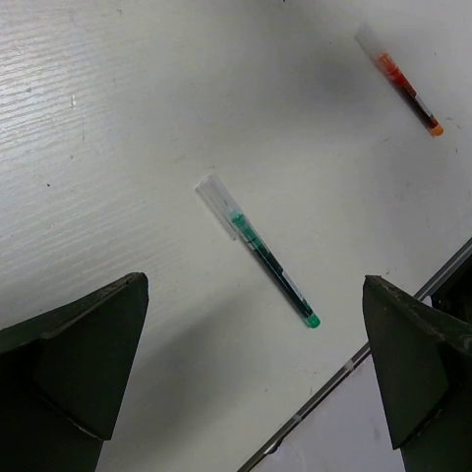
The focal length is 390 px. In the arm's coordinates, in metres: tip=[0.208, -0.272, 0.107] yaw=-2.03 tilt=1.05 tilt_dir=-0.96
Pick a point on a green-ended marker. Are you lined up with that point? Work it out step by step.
Green-ended marker: pixel (209, 189)
Going straight down, the gripper lands at: (155, 266)
Gap right in the picture ~ 0.034 m
Gap up in the picture ~ 0.047 m
Picture right, in the arm's axes = (cos(yaw), sin(yaw)) = (cos(-2.03), sin(-2.03)) = (-0.443, -0.896)
Picture up, in the arm's axes = (-sin(yaw), cos(yaw)) = (0.896, -0.443)
Move = gap right * picture right + gap up * picture up = 0.034 * (-0.443, -0.896) + 0.047 * (0.896, -0.443) = (0.027, -0.051) m
Target = tip + move = (0.208, -0.272) + (0.027, -0.051) = (0.235, -0.323) m
Distance to move = sqrt(0.027**2 + (-0.051)**2) = 0.058 m
Lined up (within 0.02 m)? 0.058 >= 0.02, so no
